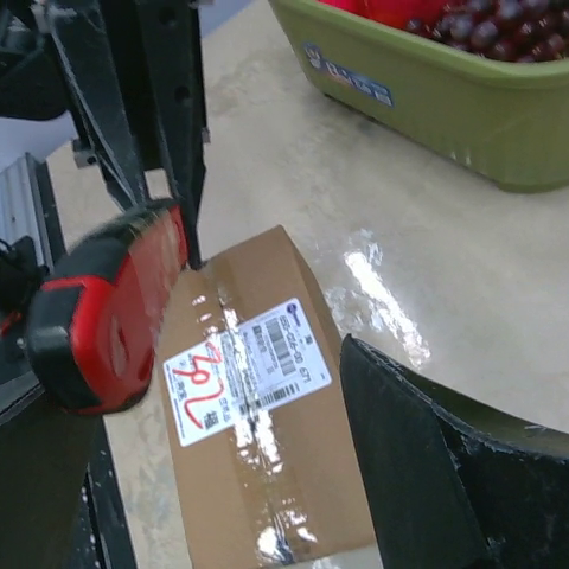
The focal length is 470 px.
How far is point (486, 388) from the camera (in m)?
0.37
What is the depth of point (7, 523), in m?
0.08
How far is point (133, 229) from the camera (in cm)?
13.2
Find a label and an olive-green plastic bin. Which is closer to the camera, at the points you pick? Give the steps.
Label: at (259, 366), depth: about 36.5 cm
Olive-green plastic bin: at (512, 121), depth: about 33.0 cm
Comparison: 33.0 < 36.5
Answer: olive-green plastic bin
